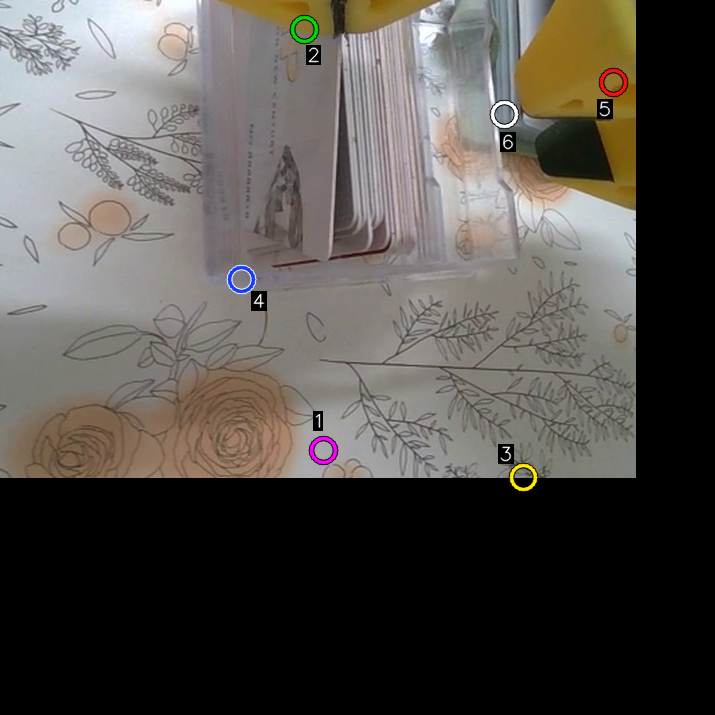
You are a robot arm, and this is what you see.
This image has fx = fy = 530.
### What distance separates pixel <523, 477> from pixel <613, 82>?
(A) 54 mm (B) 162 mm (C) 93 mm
(B) 162 mm

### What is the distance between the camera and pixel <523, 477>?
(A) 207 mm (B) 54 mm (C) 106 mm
(A) 207 mm

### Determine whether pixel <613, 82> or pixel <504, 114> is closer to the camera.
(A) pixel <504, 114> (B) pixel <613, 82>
(B) pixel <613, 82>

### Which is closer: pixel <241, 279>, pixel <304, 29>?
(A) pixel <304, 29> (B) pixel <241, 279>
(A) pixel <304, 29>

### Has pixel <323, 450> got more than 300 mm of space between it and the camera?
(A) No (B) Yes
(A) No

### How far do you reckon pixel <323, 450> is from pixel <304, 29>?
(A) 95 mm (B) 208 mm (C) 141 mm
(C) 141 mm

